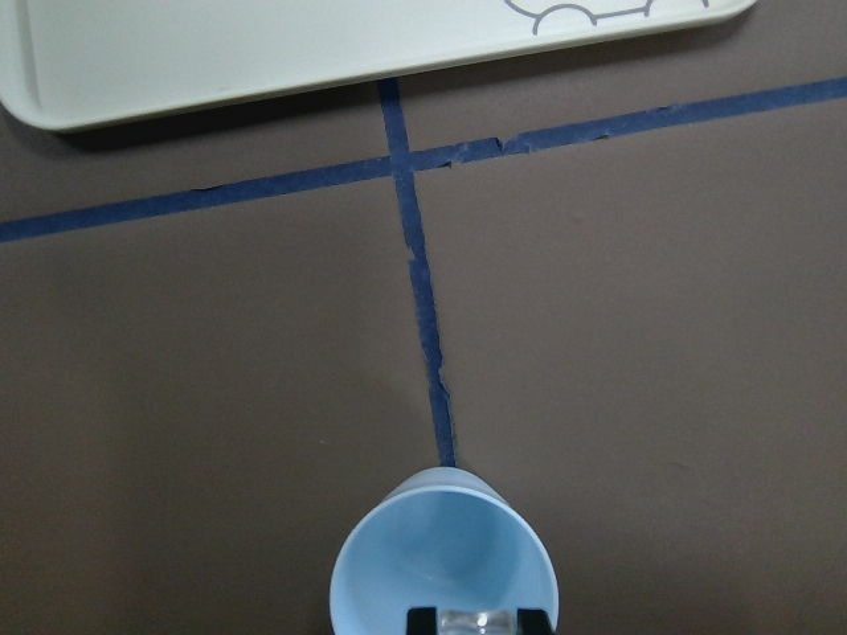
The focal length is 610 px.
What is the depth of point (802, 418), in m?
0.286
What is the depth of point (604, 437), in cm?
28.8
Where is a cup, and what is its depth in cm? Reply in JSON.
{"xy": [445, 545], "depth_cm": 28.0}
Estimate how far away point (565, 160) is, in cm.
29.4
